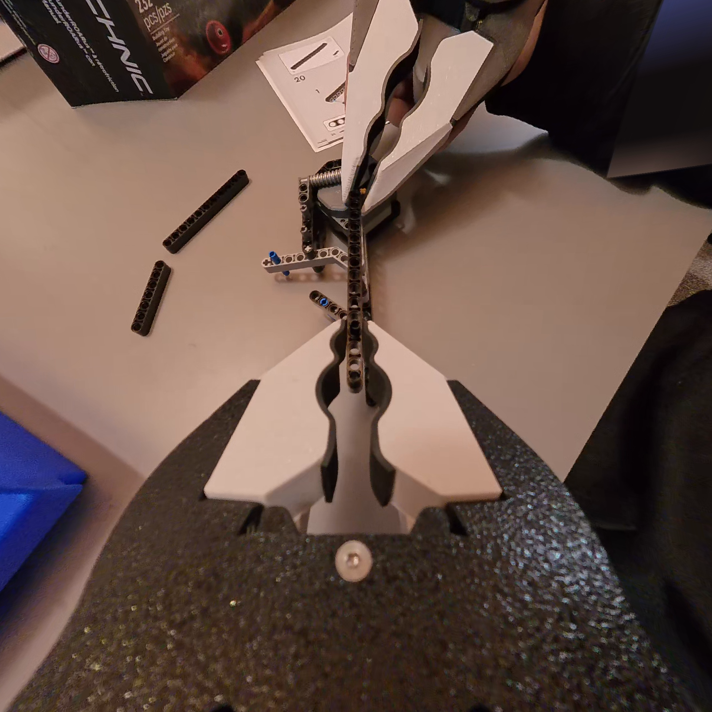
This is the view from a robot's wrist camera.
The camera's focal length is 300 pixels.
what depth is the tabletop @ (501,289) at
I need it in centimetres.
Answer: approx. 22.1 centimetres
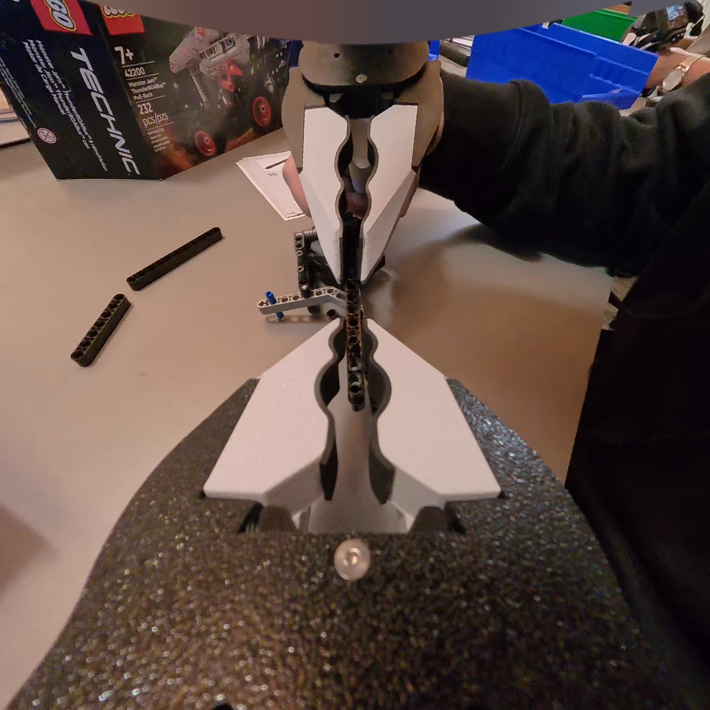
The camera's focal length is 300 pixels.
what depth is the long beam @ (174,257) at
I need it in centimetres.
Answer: approx. 23.1 centimetres
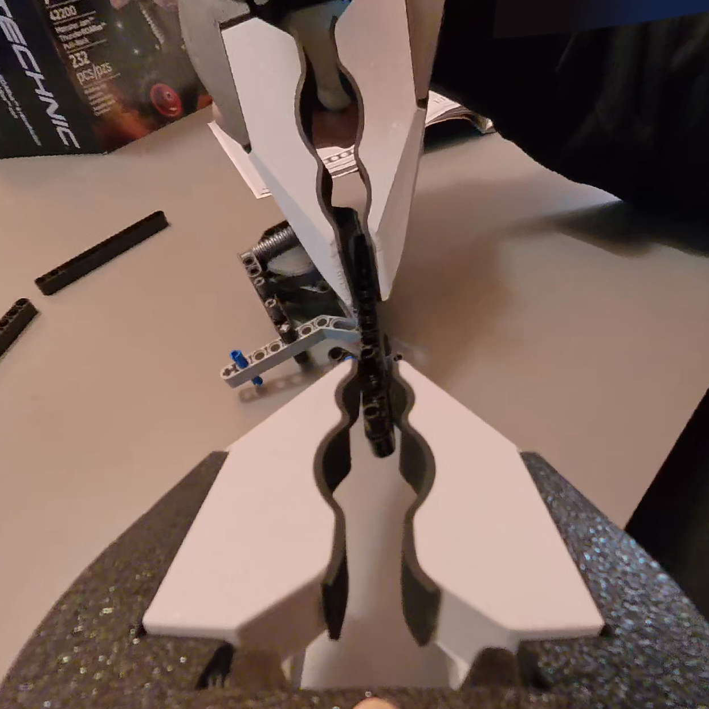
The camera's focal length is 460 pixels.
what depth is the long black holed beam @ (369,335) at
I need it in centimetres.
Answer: approx. 15.8 centimetres
